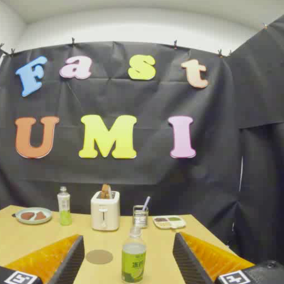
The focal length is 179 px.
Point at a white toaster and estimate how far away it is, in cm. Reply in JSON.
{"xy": [104, 211], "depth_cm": 72.7}
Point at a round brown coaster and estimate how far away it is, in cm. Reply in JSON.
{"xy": [99, 256], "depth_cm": 51.9}
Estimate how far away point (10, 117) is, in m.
0.974
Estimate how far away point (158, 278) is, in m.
0.402
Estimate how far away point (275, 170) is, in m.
0.732
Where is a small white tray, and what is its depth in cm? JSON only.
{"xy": [169, 222], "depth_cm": 81.1}
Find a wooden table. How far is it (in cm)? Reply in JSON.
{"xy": [4, 238], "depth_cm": 51.2}
